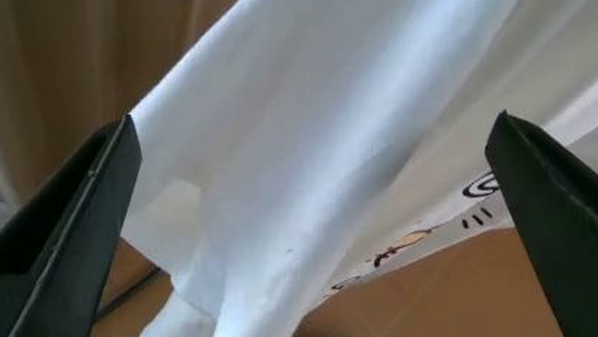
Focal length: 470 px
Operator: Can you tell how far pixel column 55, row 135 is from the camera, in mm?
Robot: From the lens, pixel column 55, row 135 is about 989 mm away.
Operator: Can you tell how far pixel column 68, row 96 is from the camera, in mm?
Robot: From the lens, pixel column 68, row 96 is about 889 mm away.
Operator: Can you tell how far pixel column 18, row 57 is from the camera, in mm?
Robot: From the lens, pixel column 18, row 57 is about 762 mm away.
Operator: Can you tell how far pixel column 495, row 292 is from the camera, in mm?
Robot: From the lens, pixel column 495, row 292 is about 1481 mm away.
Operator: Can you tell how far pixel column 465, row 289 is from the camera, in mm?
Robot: From the lens, pixel column 465, row 289 is about 1451 mm away.
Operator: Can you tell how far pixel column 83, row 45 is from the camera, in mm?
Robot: From the lens, pixel column 83, row 45 is about 793 mm away.
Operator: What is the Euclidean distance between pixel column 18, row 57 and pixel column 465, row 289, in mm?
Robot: The distance of pixel column 18, row 57 from pixel column 465, row 289 is about 1305 mm.
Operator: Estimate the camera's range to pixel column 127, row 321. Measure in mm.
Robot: The range from the camera to pixel column 127, row 321 is 1108 mm.
